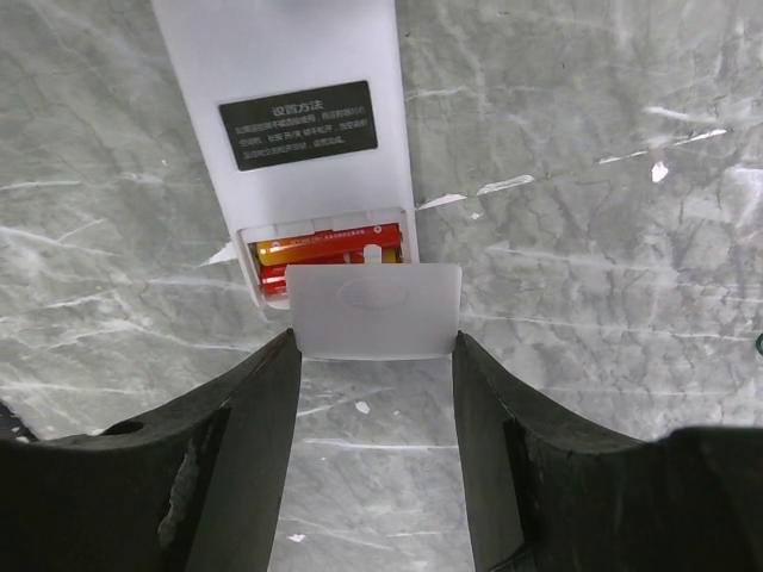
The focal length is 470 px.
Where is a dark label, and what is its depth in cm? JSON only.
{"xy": [324, 122], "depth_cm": 11.7}
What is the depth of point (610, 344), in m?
0.19
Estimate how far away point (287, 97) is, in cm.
11.3
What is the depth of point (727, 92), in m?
0.14
